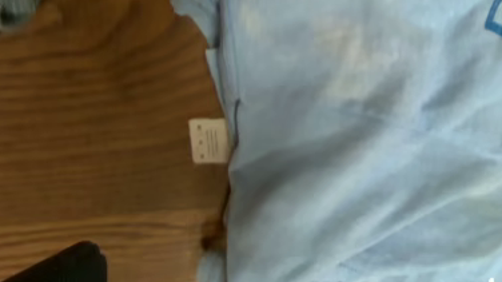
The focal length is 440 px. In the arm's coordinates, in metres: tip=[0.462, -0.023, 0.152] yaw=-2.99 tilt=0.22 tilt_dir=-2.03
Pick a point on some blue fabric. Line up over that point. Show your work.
Blue fabric: pixel (481, 123)
Where the gripper would land: (278, 95)
Error right in the picture ≈ 0.122 m
Error up in the picture ≈ -0.019 m
Picture right, in the arm's axes = (cos(yaw), sin(yaw)) = (cos(-2.99), sin(-2.99)) = (-0.989, -0.151)
Picture up, in the arm's axes = (-sin(yaw), cos(yaw)) = (0.151, -0.989)
Move = error right · picture right + error up · picture up = 0.122 · (-0.989, -0.151) + (-0.019) · (0.151, -0.989) = (-0.124, 0.000) m
Target = tip + move = (0.462, -0.023) + (-0.124, 0.000) = (0.338, -0.023) m
Length of the move = √((-0.124)² + 0.000²) = 0.124 m
Already lined up (within 0.02 m)? 0.124 ≥ 0.02, so no
